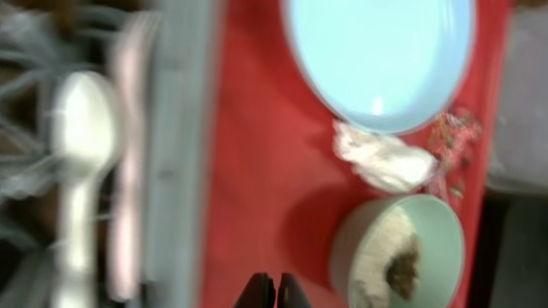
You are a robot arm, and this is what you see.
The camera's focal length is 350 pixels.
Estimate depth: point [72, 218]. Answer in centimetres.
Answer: 17.2 centimetres.
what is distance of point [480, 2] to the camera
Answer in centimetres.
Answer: 33.0 centimetres.
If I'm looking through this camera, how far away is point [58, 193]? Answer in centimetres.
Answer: 19.3 centimetres.
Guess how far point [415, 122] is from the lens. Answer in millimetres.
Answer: 290 millimetres.
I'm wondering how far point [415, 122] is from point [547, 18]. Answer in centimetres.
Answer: 16.6 centimetres.
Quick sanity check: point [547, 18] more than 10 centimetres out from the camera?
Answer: Yes.
